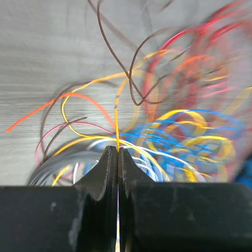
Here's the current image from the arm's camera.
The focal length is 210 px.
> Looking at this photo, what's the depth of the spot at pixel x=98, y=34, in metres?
0.223
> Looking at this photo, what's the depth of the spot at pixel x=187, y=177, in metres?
0.302
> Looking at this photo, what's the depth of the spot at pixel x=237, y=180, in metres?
0.385
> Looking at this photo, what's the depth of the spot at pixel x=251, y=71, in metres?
0.333
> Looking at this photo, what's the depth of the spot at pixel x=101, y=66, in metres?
0.233
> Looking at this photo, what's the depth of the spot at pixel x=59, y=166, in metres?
0.229
